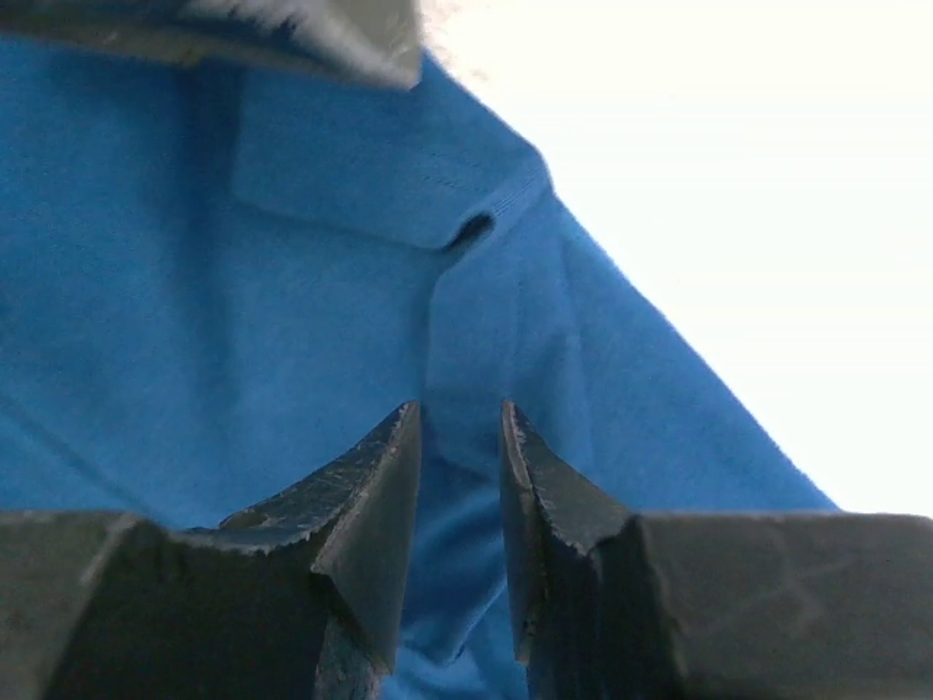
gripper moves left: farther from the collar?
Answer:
no
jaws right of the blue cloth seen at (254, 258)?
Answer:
yes
